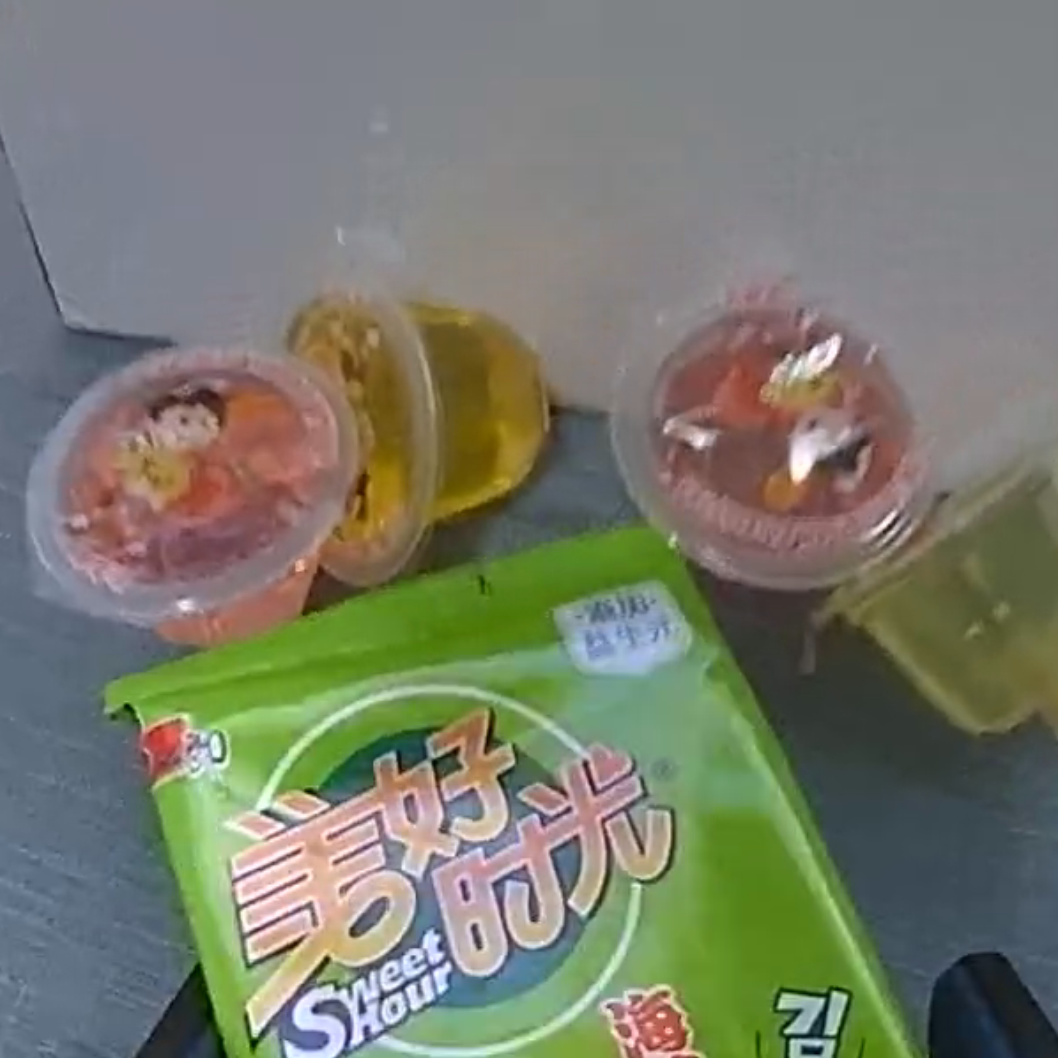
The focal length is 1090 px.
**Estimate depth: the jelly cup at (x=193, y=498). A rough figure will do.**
14 cm

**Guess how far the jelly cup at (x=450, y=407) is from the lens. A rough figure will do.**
16 cm

